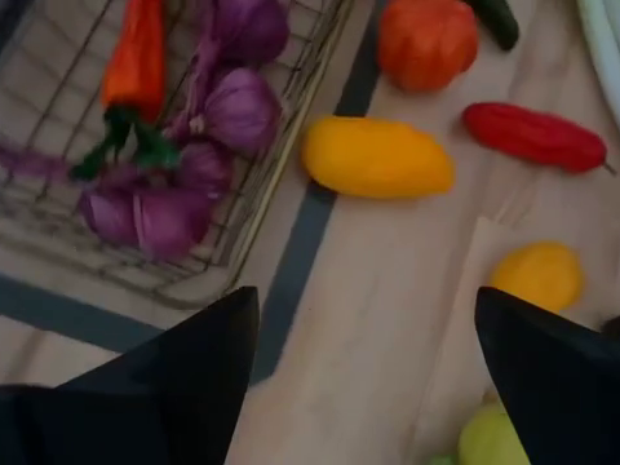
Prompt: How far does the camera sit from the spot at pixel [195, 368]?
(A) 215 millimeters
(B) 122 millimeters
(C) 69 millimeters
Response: (C) 69 millimeters

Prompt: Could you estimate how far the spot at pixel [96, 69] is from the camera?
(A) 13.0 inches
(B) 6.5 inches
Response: (A) 13.0 inches

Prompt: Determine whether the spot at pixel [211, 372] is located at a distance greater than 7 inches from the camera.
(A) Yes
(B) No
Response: (B) No

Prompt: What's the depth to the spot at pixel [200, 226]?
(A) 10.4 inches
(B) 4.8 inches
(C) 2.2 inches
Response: (A) 10.4 inches

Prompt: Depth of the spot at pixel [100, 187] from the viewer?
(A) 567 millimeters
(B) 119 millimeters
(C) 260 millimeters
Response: (C) 260 millimeters

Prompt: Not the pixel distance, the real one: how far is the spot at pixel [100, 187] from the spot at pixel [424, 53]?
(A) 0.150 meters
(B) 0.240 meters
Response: (B) 0.240 meters

